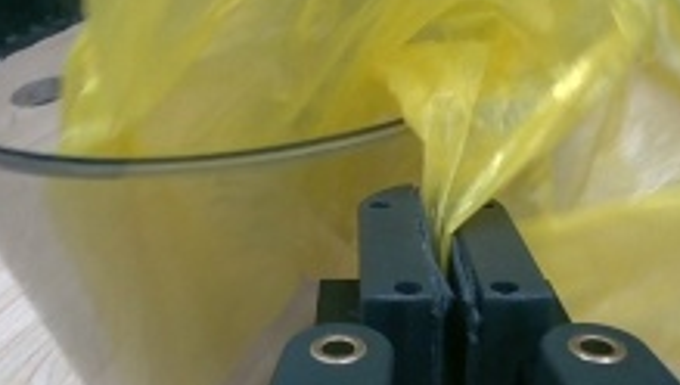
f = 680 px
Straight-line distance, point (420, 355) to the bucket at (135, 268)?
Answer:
Around 0.067 m.
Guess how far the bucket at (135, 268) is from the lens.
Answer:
Around 0.127 m.
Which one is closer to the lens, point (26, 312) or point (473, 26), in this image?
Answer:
Closer: point (473, 26)
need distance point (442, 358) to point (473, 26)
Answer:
It's about 0.060 m.
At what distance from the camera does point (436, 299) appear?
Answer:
I'd estimate 0.082 m.
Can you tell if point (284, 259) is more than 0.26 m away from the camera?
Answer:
No.
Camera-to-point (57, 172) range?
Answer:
The camera is 0.095 m from point (57, 172).
